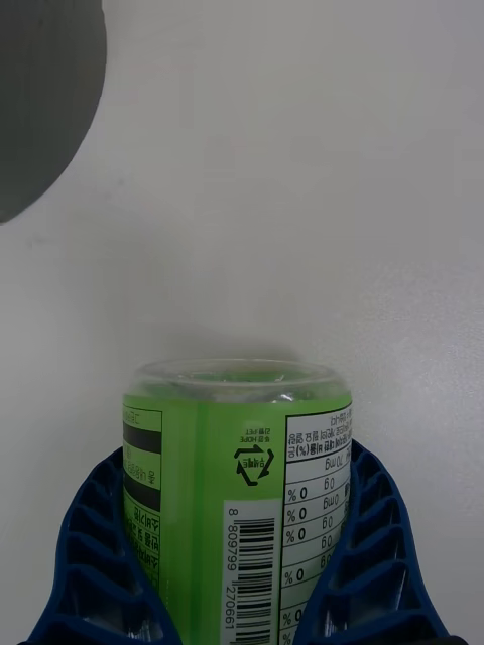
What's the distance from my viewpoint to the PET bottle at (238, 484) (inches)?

About 3.5 in.

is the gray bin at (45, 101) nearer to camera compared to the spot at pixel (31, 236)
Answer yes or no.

Yes.

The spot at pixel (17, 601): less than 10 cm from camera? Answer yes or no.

No.

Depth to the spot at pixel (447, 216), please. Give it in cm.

About 14.2 cm.

